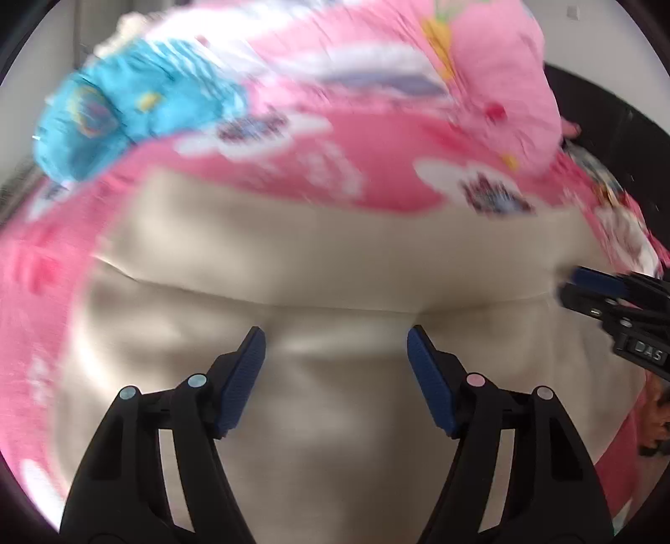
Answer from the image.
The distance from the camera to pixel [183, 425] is six centimetres.
